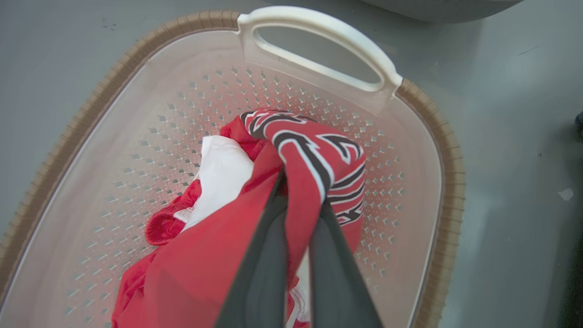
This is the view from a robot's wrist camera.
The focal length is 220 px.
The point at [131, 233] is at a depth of 190 mm.
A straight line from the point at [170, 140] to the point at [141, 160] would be 28 mm long.
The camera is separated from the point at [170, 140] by 193 mm.
